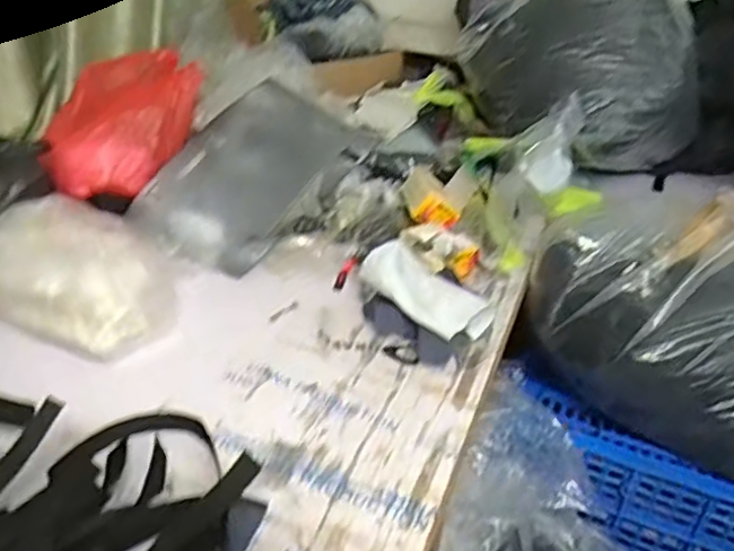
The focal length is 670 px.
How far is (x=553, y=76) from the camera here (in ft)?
3.50

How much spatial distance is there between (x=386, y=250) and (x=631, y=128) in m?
0.46

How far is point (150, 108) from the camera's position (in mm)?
941

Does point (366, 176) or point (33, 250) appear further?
point (366, 176)

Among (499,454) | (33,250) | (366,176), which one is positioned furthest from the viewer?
(366,176)

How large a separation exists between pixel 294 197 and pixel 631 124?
522 mm

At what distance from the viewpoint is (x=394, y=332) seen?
77.8cm

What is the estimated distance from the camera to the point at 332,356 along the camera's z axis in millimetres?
742

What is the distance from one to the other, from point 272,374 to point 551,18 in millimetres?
819

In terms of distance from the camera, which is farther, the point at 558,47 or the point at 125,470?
the point at 558,47

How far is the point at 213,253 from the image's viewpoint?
35.27 inches

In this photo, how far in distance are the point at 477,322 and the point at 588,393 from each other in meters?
0.26

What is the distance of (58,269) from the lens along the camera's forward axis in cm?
70.4

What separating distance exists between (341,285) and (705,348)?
1.470ft

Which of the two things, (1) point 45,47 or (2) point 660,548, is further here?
(1) point 45,47

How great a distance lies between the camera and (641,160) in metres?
1.31

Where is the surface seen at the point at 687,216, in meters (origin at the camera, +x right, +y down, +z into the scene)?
(0.440, -0.081, 0.917)

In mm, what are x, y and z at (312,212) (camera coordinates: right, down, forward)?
(-76, -87, 932)

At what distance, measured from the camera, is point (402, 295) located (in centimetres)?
77.7

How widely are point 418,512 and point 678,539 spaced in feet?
1.75

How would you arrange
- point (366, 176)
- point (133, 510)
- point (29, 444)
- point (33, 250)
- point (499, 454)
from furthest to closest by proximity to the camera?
1. point (366, 176)
2. point (499, 454)
3. point (33, 250)
4. point (29, 444)
5. point (133, 510)

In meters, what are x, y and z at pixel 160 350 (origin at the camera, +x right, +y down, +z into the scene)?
(-0.226, 0.082, 0.731)

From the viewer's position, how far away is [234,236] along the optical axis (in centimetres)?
90.3
